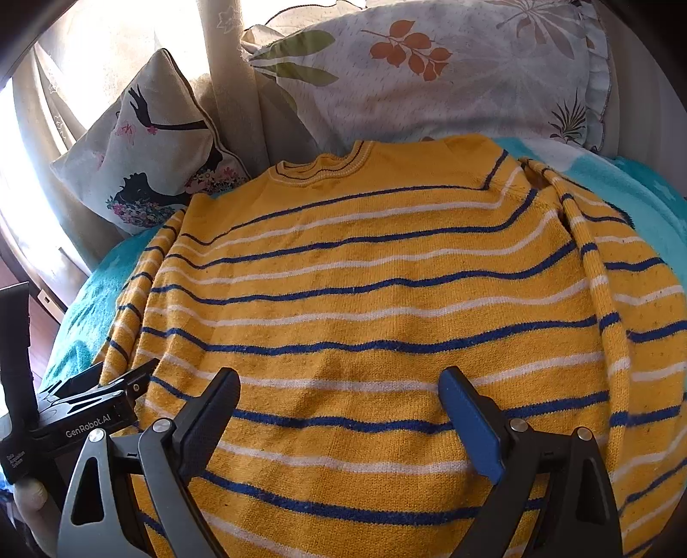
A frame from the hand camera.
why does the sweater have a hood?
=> it doesn't have a hood, just a round neckline.
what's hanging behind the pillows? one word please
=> curtain
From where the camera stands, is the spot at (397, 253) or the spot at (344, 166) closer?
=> The spot at (397, 253)
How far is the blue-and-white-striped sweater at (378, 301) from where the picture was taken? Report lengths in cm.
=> About 14.6 centimetres
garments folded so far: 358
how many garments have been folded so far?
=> 358 garments have been folded so far.
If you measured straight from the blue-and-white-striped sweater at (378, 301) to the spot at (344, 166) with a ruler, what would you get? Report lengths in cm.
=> About 18.9 centimetres
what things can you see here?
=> striped sweater, two pillows, teal fabric, curtain, grippers
